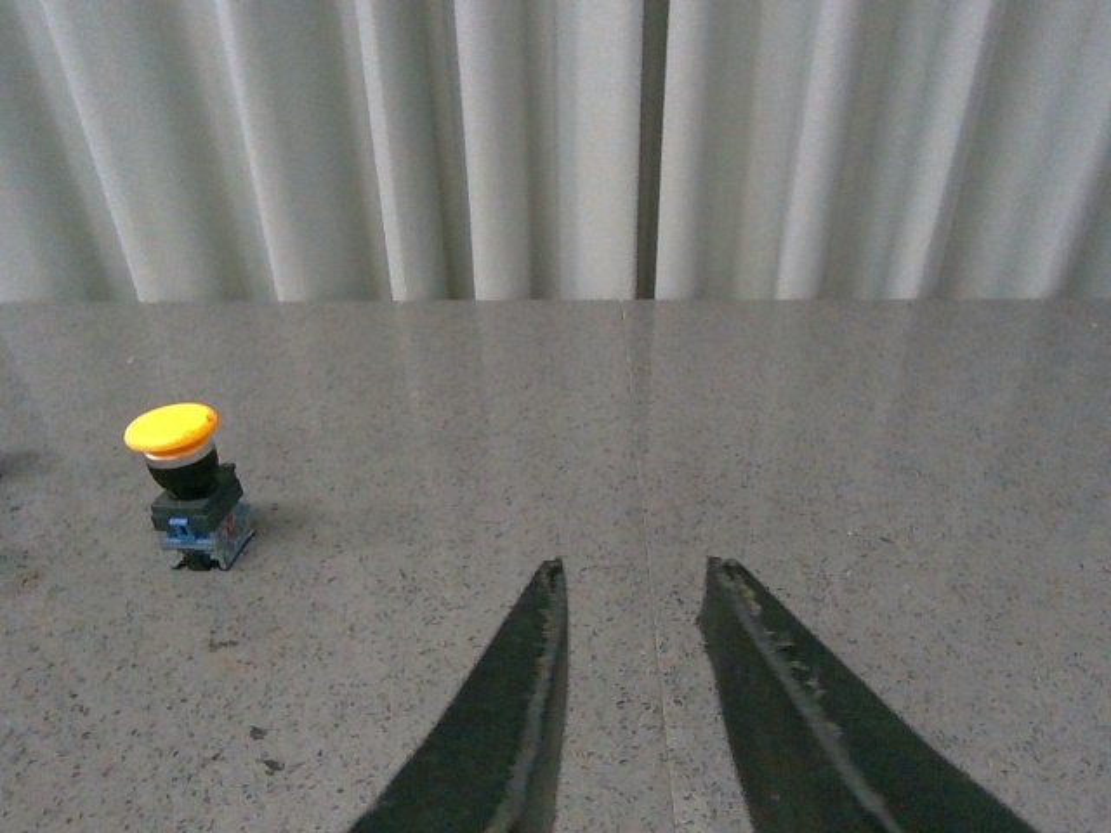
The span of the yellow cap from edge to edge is 4 centimetres.
